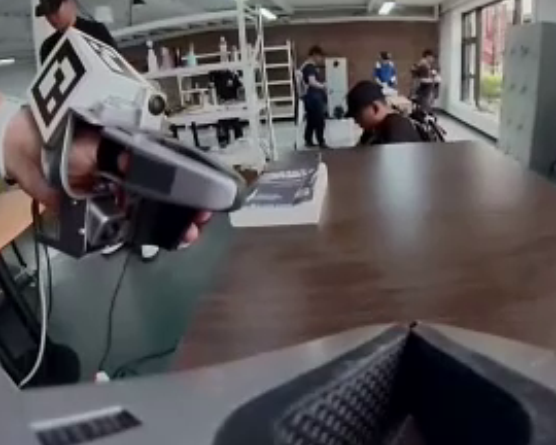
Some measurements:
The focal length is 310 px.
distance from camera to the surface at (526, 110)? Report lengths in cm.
247.1cm, roughly.

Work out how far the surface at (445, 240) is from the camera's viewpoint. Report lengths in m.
Maybe 0.500m.

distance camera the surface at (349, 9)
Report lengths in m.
Somewhere near 4.377m.

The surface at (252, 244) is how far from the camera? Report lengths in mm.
Estimated at 619mm.

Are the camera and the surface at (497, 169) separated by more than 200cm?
No.

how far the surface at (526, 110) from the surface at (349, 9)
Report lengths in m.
Approximately 3.417m.

